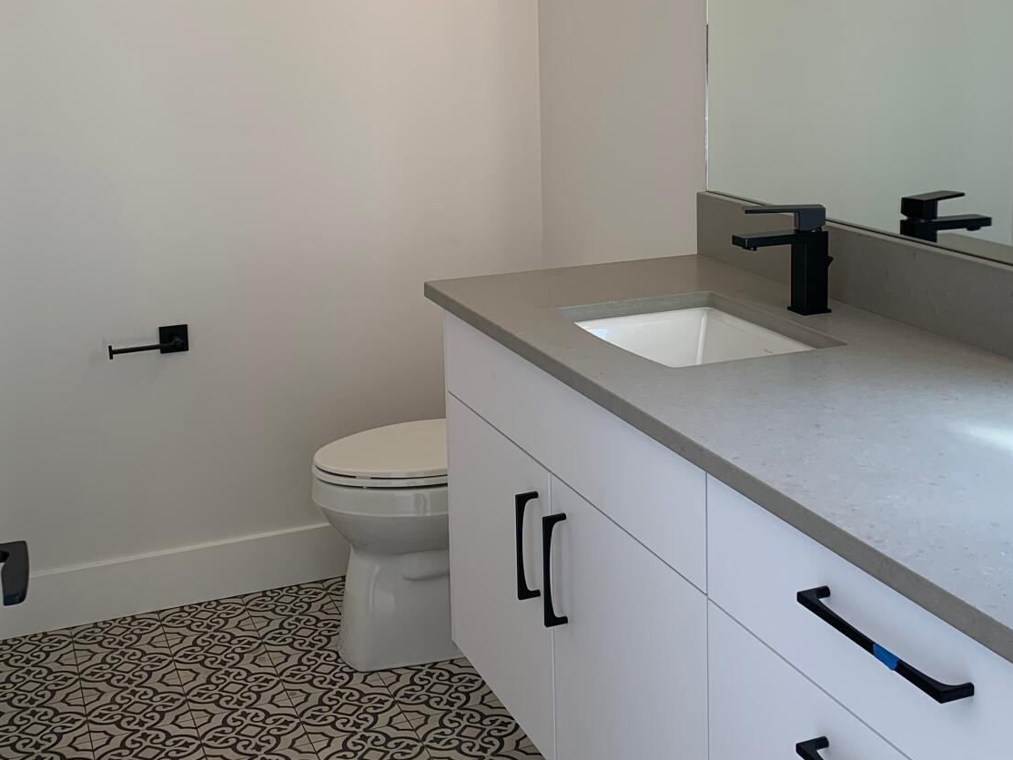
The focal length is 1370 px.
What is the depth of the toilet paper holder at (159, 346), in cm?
323.3
